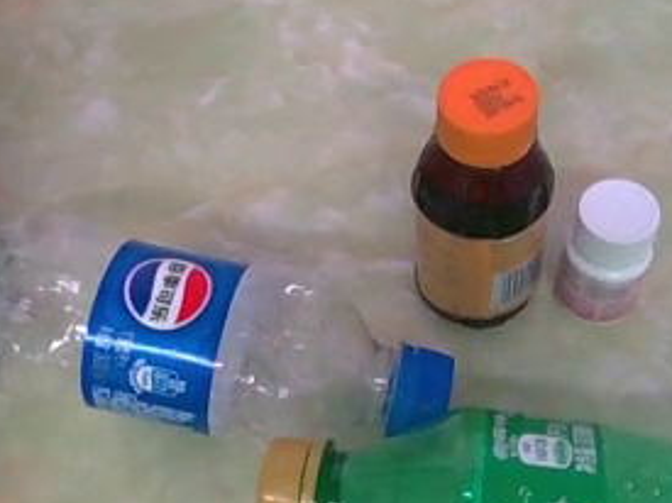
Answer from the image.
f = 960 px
### In this image, would the blue-capped bottle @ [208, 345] be right or left of the brown orange-capped vial?
left

### Is the brown orange-capped vial narrow enough to fit between gripper fingers opened all the way to 0.02 metres?
No

### Given the brown orange-capped vial, is the blue-capped bottle down or up from it in the picture?
down

